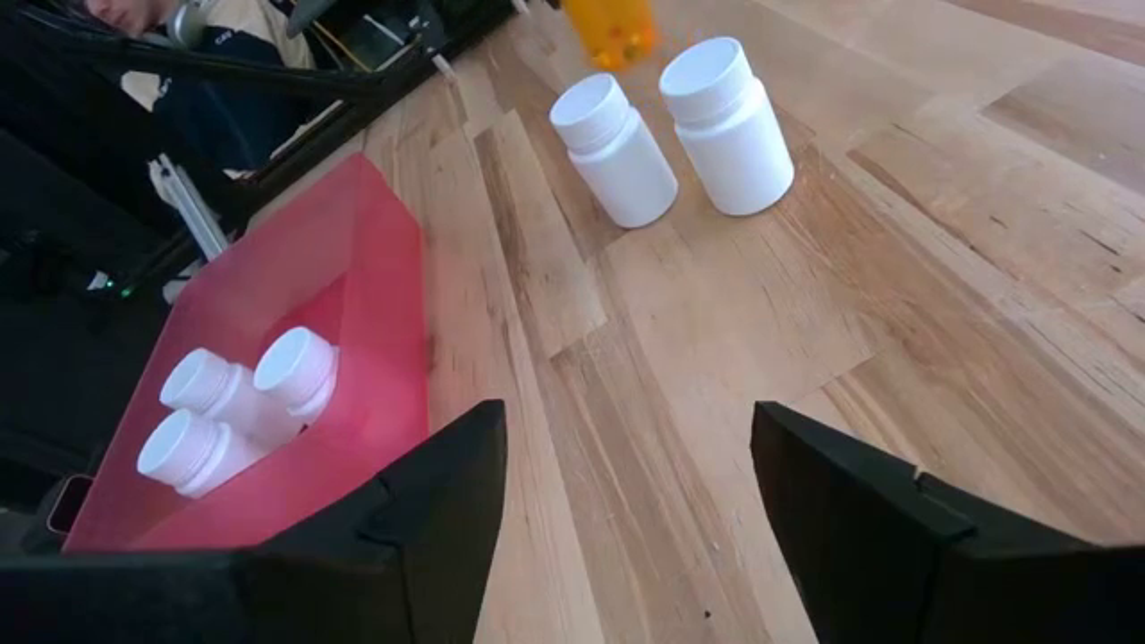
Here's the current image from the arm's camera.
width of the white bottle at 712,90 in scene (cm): 4
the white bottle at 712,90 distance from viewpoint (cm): 22
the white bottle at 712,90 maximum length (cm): 8
